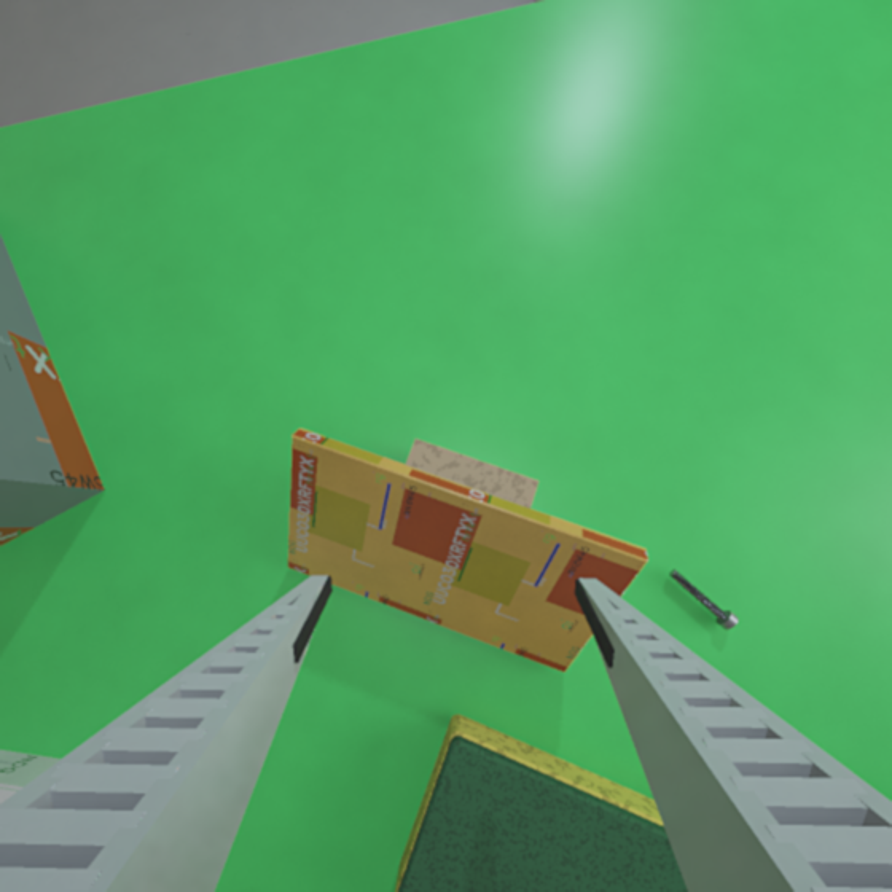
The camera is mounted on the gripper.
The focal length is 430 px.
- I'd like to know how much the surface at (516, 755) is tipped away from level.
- 89 deg.
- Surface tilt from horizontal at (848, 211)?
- 0 deg.
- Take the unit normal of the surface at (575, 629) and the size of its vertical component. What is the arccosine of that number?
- 43 deg.
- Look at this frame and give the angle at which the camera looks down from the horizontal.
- 79 deg.
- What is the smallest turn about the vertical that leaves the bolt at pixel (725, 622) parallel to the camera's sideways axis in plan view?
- 43 deg.
